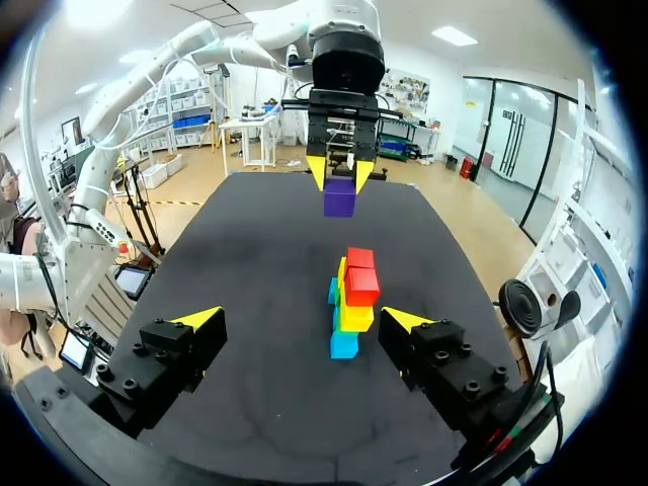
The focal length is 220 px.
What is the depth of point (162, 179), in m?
2.441
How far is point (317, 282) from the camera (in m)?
0.354
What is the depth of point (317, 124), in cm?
20.9
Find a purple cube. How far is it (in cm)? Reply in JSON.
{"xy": [338, 189], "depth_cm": 20.9}
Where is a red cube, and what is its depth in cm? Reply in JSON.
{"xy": [360, 282], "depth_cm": 20.7}
